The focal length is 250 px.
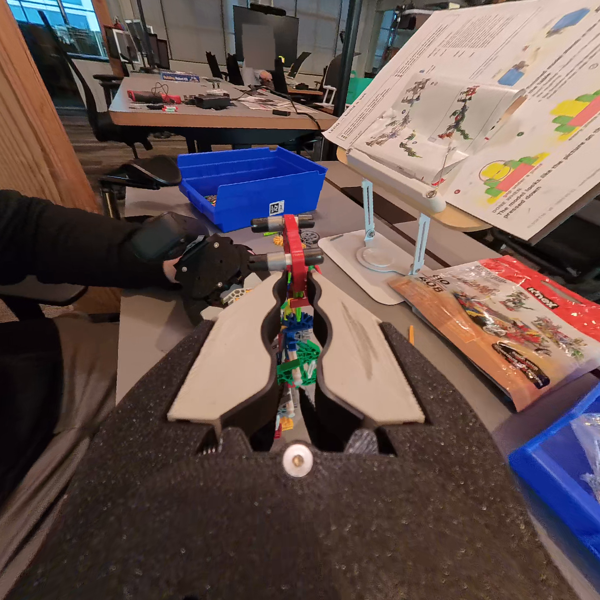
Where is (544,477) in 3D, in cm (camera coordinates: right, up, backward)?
(20.8, -15.1, -21.4)

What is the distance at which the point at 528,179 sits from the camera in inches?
10.63

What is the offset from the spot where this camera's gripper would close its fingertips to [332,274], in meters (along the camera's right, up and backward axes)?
(0.059, 0.032, -0.317)

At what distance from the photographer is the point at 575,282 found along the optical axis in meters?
1.064

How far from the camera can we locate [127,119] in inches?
27.73

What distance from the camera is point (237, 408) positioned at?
65 mm

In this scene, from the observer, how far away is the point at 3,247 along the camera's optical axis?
32.2 centimetres

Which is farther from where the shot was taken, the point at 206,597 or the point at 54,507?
the point at 54,507

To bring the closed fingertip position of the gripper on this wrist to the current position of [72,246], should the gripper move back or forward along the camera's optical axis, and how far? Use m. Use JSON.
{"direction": "forward", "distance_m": 0.189}

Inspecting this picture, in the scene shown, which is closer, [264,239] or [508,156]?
[508,156]

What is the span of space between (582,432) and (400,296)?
0.256 metres

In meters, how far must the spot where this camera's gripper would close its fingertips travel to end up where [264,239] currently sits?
0.411

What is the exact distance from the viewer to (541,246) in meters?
1.151

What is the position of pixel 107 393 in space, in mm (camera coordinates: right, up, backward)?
(-282, -137, -369)

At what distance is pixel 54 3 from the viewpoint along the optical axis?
3963 mm

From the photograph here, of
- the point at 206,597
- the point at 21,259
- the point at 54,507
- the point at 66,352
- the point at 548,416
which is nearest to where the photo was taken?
the point at 206,597

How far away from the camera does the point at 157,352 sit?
12.57 inches

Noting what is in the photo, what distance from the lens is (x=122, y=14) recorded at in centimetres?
469.6

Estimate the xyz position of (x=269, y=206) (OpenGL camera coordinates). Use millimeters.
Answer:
(-68, 211, -567)

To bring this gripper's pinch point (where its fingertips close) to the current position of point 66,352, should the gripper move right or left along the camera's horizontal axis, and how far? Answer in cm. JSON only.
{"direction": "left", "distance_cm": 36.4}

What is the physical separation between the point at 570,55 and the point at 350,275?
36.7cm

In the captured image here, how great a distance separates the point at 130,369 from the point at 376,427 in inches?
12.84

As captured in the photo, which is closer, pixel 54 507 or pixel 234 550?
pixel 234 550

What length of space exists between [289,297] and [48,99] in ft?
3.104

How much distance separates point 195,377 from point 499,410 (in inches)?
14.55

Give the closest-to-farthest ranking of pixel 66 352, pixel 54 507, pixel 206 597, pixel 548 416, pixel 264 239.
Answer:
1. pixel 206 597
2. pixel 54 507
3. pixel 548 416
4. pixel 66 352
5. pixel 264 239

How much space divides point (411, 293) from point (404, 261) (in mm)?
114
